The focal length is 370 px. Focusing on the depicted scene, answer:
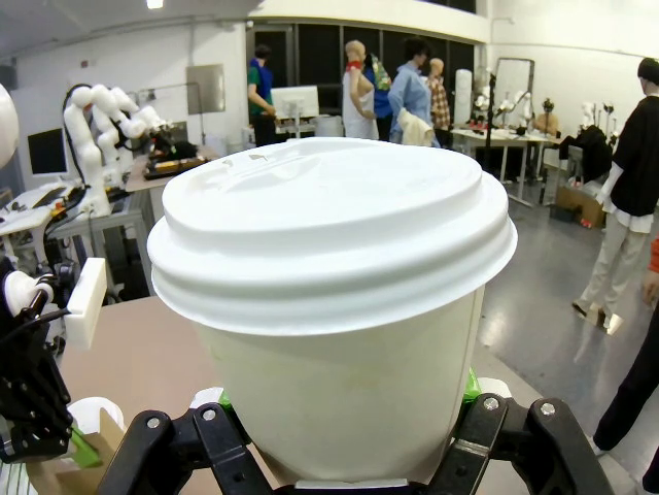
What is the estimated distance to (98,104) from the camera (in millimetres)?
1668

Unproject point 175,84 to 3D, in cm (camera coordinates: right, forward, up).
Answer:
(-247.5, 520.6, 275.0)

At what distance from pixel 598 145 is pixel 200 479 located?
4.446 meters

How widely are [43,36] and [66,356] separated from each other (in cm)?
575.0

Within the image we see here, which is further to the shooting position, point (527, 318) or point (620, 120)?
point (620, 120)

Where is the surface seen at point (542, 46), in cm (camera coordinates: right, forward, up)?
(384.4, 527.1, 379.3)

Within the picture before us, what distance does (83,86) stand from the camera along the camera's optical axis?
153.7cm

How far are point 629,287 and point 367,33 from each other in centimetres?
566.6

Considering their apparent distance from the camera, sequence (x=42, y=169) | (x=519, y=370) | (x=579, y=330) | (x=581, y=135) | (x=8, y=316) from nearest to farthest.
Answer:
(x=8, y=316) < (x=519, y=370) < (x=579, y=330) < (x=42, y=169) < (x=581, y=135)

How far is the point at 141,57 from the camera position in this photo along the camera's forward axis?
4.798 m

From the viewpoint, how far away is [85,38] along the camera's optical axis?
4277 mm

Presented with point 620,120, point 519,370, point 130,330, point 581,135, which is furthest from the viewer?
point 620,120

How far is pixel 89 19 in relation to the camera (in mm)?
3551

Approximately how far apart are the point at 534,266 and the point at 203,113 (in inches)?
207.27

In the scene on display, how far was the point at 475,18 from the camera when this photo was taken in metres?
6.164

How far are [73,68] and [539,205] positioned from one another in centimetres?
715.1

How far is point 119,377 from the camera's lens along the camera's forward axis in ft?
1.920

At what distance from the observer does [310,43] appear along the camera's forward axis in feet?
18.393

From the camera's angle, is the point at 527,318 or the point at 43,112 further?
the point at 43,112

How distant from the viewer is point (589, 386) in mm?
1610

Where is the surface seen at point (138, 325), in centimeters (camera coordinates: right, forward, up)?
(-41.6, 73.1, -15.0)

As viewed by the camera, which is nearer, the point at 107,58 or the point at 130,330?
the point at 130,330

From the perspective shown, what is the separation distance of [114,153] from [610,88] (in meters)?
6.516
